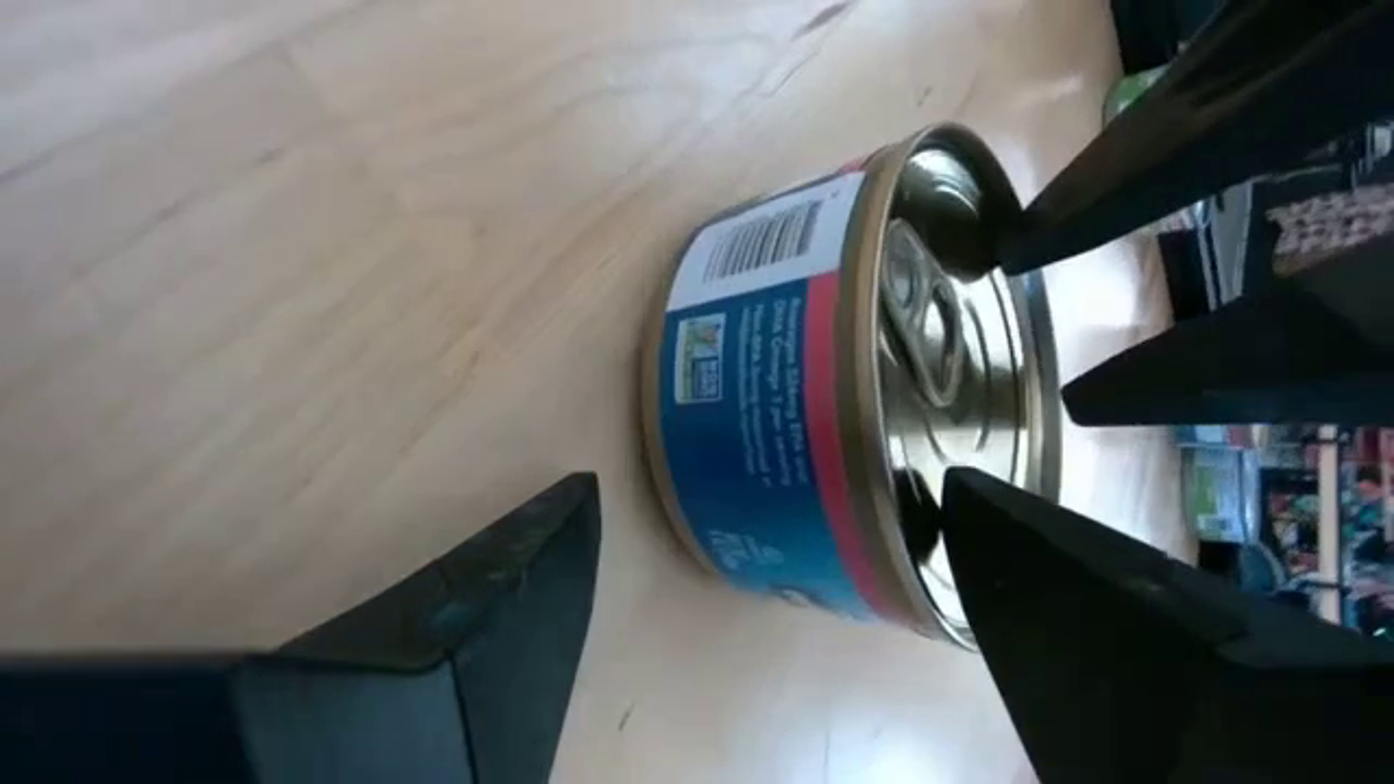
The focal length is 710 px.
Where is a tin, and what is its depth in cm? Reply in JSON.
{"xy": [850, 362], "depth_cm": 9.5}
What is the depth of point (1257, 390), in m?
0.145
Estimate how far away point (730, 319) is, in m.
0.111
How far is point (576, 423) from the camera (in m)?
0.117
